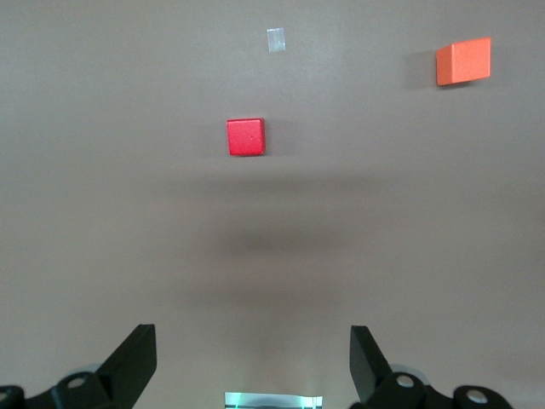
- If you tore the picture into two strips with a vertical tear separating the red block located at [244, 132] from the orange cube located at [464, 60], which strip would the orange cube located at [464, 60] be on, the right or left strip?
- right
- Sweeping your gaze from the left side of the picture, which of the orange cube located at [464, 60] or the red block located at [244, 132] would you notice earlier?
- the red block
